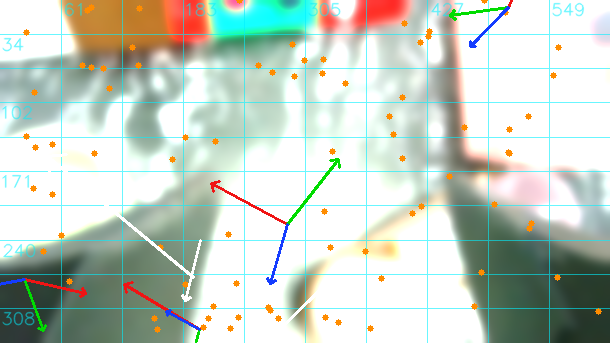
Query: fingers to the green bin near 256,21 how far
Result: 315 mm
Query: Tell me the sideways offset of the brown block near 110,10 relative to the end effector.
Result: 178 mm to the left
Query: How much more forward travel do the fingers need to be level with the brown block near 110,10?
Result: 184 mm
